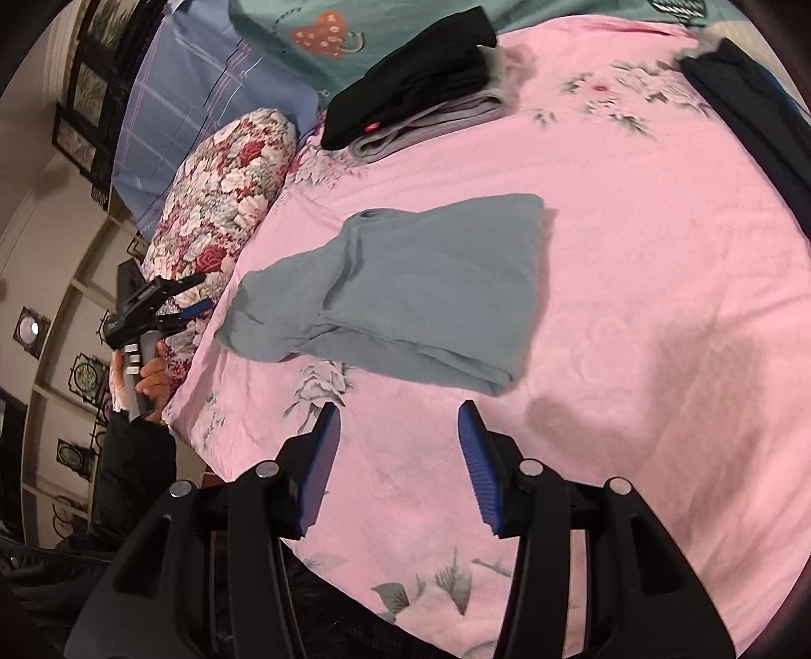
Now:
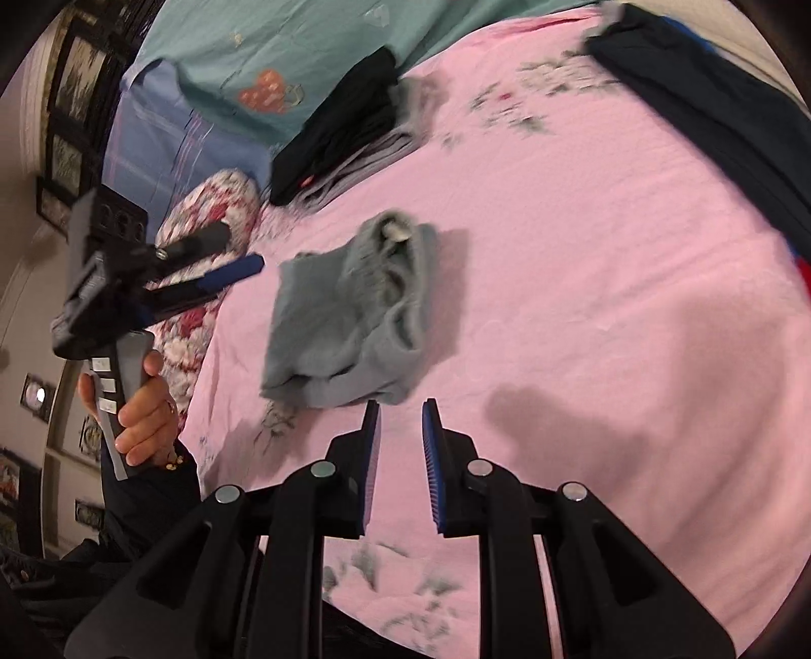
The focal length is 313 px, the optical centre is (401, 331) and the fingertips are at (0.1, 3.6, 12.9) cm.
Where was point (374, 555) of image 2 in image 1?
[466, 573]
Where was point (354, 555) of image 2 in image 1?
[440, 572]
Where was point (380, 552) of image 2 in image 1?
[474, 571]
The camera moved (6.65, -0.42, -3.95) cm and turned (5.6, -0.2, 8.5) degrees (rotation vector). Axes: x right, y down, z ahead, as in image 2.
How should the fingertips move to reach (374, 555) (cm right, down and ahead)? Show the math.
Match in image 1: (466, 573)
Lens distortion: too large to triangulate
Estimated depth: about 14.7 cm
Right of the camera: about -1.5 cm
Down from the camera: about 13.1 cm
From the fingertips = (right, down, depth) - fingertips = (-1.5, 13.1, 14.7) - (0.1, 3.6, 12.9) = (-1.6, 9.5, 1.8) cm
Would closing now pinch that exact spot? no
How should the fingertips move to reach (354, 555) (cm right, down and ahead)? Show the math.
Match in image 1: (440, 572)
Lens distortion: too large to triangulate
Estimated depth: about 15.4 cm
Right of the camera: about -2.9 cm
Down from the camera: about 13.7 cm
From the fingertips = (right, down, depth) - fingertips = (-2.9, 13.7, 15.4) - (0.1, 3.6, 12.9) = (-3.0, 10.1, 2.5) cm
Would closing now pinch that exact spot? no
